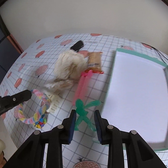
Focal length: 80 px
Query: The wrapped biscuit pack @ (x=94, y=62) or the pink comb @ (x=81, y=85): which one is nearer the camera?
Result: pink comb
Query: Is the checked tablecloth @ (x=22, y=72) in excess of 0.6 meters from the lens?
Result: no
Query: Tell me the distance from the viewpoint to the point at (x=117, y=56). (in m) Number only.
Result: 0.263
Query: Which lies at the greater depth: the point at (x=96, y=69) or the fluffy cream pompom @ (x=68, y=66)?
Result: point at (x=96, y=69)
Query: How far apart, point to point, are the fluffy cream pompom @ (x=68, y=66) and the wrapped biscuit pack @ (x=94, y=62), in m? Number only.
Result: 0.084
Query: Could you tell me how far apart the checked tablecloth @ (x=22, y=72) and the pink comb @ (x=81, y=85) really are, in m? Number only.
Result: 0.406
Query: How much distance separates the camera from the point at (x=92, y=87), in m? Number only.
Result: 0.220
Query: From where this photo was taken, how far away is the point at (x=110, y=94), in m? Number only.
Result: 0.195
